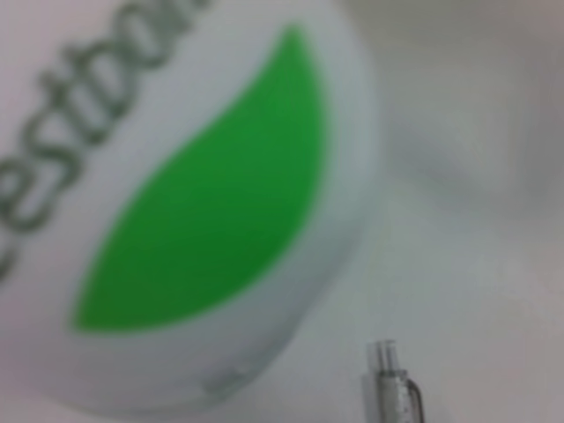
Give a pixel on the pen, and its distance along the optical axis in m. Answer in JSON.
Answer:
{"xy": [391, 388], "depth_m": 0.214}

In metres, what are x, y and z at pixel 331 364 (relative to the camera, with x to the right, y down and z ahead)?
(0.022, 0.060, 0.215)

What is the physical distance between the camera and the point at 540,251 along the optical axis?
0.239 meters

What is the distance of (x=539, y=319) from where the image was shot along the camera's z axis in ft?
0.767

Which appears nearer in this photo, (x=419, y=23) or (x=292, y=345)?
(x=292, y=345)

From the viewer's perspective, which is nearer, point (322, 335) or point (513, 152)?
point (322, 335)

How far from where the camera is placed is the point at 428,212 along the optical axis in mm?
233

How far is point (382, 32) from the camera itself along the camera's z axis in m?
0.243

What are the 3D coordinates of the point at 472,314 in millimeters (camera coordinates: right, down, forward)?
(83, 43, 229)

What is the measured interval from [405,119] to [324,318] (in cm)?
9.5

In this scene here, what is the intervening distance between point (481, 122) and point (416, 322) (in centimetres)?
9.6

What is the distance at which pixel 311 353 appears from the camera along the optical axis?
21.5 centimetres

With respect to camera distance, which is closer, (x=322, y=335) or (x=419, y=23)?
(x=322, y=335)

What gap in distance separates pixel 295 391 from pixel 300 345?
0.018 metres

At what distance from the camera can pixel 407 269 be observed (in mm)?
227

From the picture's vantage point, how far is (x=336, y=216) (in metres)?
0.225

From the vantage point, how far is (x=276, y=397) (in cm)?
21.0

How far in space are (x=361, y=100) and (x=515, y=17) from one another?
9.1cm
